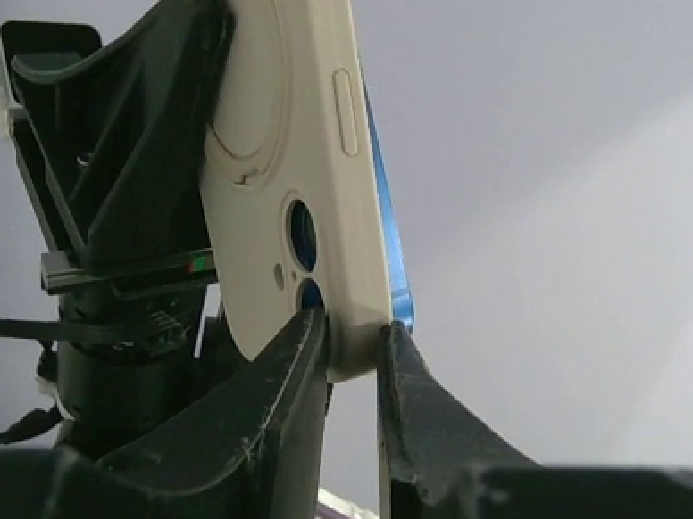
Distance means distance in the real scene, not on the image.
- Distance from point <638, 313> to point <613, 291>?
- About 0.044 m apart.
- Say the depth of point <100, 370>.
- 0.281 m, roughly.
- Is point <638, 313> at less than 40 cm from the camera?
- No.
